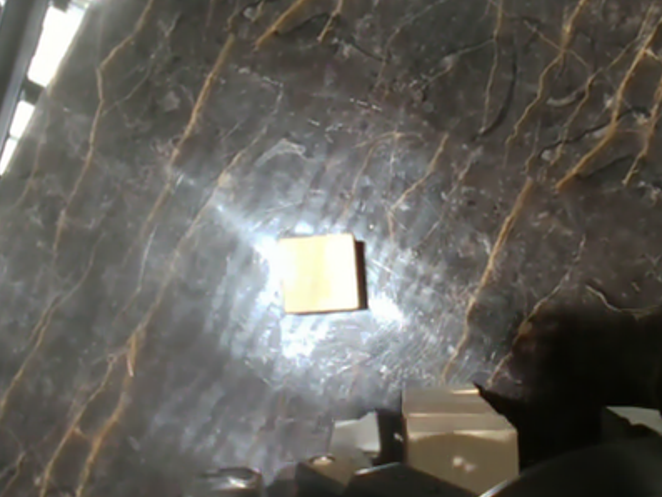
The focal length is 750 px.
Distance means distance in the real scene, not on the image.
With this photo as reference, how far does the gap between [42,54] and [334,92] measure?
13.7 centimetres

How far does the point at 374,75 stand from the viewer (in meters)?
0.335

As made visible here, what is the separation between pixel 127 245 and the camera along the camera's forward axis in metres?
0.339

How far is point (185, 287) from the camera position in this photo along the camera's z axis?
33.5cm

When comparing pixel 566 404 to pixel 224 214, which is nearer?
pixel 566 404

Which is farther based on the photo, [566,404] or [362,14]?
[362,14]

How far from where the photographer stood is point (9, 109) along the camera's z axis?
1.155 ft

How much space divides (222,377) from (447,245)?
11.4 cm

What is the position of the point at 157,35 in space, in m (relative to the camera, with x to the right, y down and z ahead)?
(-0.078, -0.096, 0.346)

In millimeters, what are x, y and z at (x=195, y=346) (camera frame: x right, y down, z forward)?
(-59, 43, 333)

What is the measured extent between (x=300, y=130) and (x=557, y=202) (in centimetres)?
11.6

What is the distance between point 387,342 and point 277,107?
115 millimetres

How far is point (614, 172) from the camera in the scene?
322 mm

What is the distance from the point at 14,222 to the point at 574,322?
25.1cm

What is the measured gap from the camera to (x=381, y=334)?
326mm

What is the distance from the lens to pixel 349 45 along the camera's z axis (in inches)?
13.28

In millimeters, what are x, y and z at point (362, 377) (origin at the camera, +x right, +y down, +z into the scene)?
(14, 56, 325)

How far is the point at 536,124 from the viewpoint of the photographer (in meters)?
0.327

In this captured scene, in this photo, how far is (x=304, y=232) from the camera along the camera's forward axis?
0.332 metres

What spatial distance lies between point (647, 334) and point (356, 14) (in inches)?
7.40
